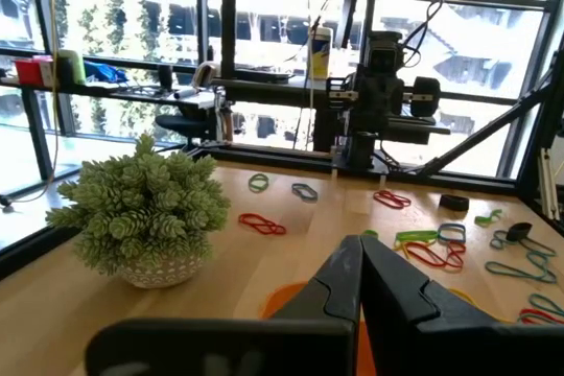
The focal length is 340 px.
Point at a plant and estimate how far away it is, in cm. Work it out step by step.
Location: (153, 204)
Edge pixels: (127, 156), (149, 266)
Size in pixels = sqrt((149 - 127)^2 + (266 - 156)^2) = 112 px
Real size: about 10.4 cm
Depth = focal length * real size / size in pixels = 340 * 10.4 / 112 = 31.6 cm
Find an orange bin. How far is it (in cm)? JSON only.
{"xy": [278, 296], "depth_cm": 24.6}
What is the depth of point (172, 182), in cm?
31.4
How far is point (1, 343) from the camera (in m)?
0.273
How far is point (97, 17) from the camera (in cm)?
297.9
